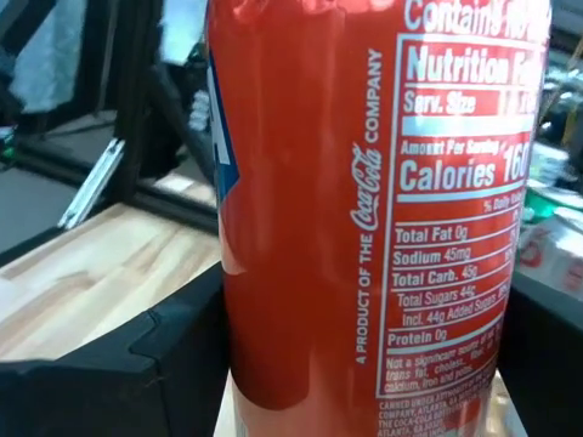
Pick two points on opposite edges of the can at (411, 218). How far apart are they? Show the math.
Real span: about 5.5 cm
Endpoints: (220, 218), (519, 218)
Span in pixels = 519 - 220 = 299 px
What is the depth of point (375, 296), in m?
0.064
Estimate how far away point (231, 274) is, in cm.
7.7
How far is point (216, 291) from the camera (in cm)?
8.5
